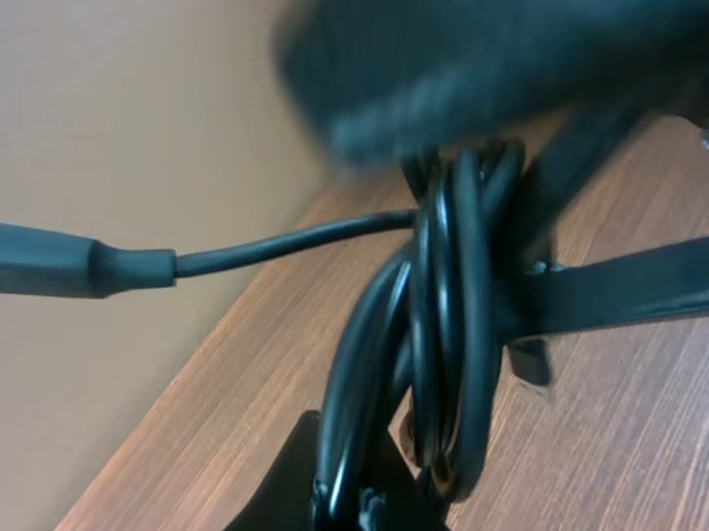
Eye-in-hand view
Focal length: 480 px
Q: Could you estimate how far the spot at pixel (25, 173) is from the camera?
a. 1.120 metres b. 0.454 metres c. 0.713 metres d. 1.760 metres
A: b
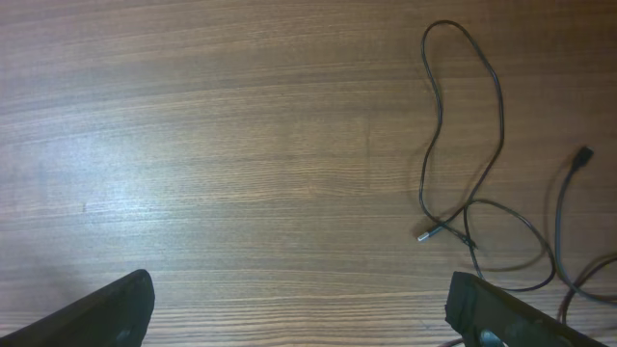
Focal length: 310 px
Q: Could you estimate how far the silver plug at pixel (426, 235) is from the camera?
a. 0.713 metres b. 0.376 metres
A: b
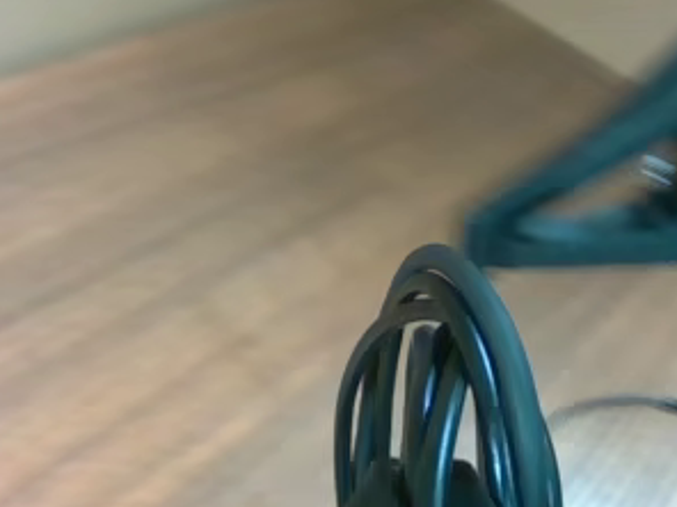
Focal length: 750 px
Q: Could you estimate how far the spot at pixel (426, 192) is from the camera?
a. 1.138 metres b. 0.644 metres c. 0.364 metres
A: b
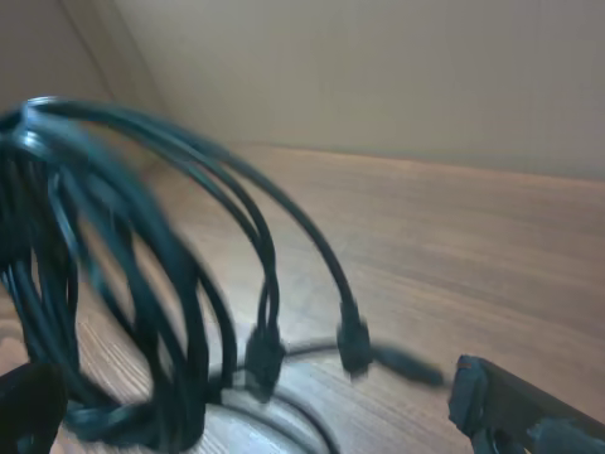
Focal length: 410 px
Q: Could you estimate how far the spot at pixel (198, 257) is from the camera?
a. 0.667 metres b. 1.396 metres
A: a
